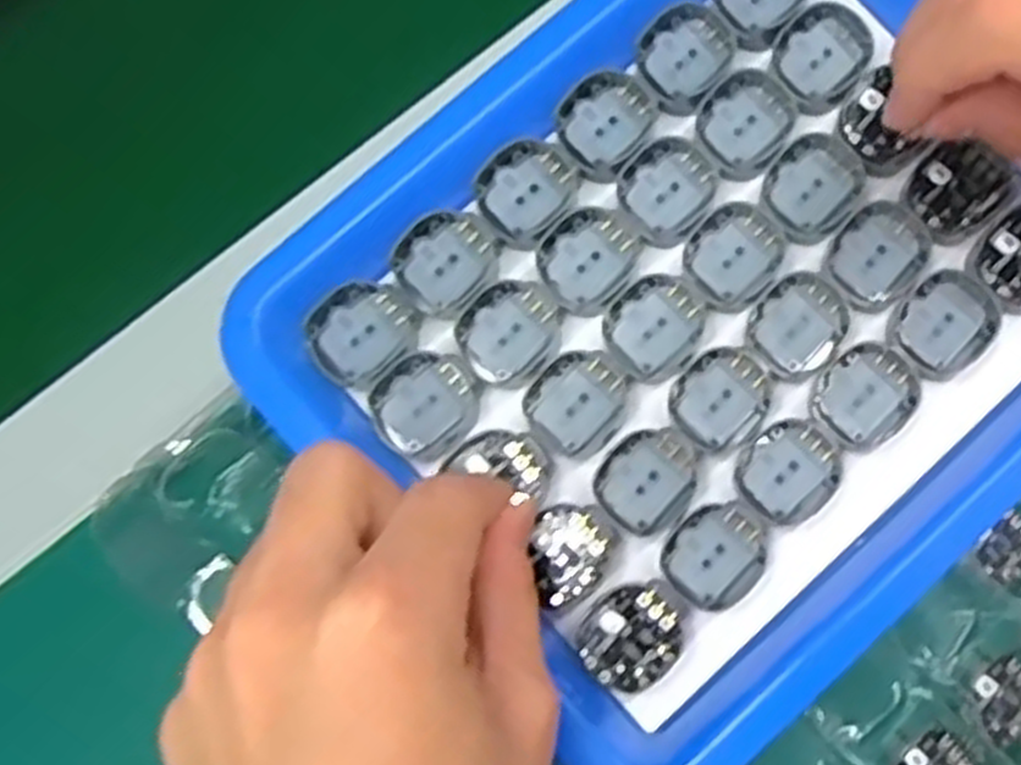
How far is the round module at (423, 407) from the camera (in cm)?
24.9
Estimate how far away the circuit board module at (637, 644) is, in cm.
23.8
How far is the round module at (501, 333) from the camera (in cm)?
25.3
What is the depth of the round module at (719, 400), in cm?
25.0
